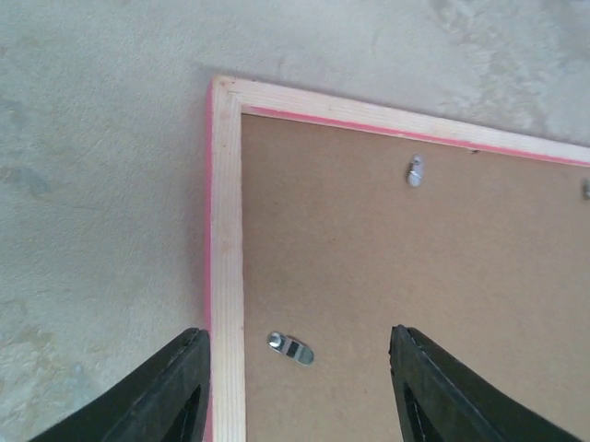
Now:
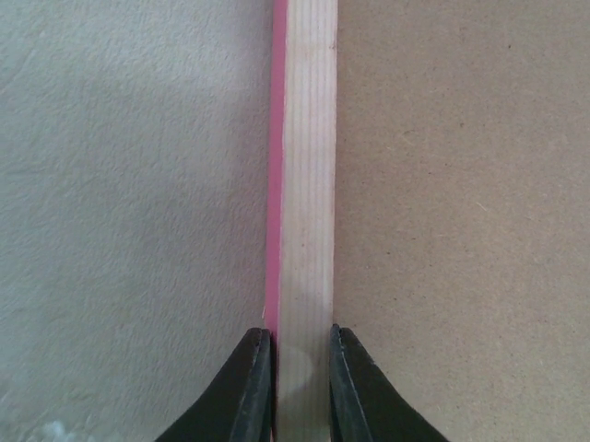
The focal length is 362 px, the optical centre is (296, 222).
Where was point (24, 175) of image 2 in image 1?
[83, 209]
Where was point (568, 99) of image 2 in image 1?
[417, 200]
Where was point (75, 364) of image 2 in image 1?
[94, 328]
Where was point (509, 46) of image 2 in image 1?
[383, 165]
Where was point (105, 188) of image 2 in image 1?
[130, 222]
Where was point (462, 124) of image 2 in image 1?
[350, 208]
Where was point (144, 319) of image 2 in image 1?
[141, 305]
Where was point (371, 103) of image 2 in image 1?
[296, 190]
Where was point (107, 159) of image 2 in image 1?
[133, 205]
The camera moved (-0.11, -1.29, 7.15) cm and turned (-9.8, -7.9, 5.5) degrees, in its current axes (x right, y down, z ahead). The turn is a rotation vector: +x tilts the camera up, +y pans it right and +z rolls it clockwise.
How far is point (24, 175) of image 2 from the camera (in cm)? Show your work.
In image 1: (83, 209)
Lens distortion: small
With the camera's turn undone = (83, 209) rotated by (9.8, 7.9, -5.5) degrees = (140, 166)
Disparity in x = 140 - 24 = 116 px
Pixels from centre = 140 - 296 = -156 px
Depth = (focal length * move right - pixels from centre * move ahead) / disparity = (362 * (-0.11) - (-156) * 7.15) / 116 = (-39.82 - (-1115.4)) / 116 = 1075.58 / 116 = 9.3 cm
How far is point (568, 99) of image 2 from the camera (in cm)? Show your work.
In image 1: (417, 200)
Lens distortion: small
With the camera's turn undone = (417, 200) rotated by (9.8, 7.9, -5.5) degrees = (474, 118)
Disparity in x = 474 - 568 = -94 px
Pixels from centre = 474 - 296 = 178 px
Depth = (focal length * move right - pixels from centre * move ahead) / disparity = (362 * (-0.11) - 178 * 7.15) / (-94) = (-39.82 - 1272.7) / (-94) = -1312.52 / (-94) = 14.0 cm
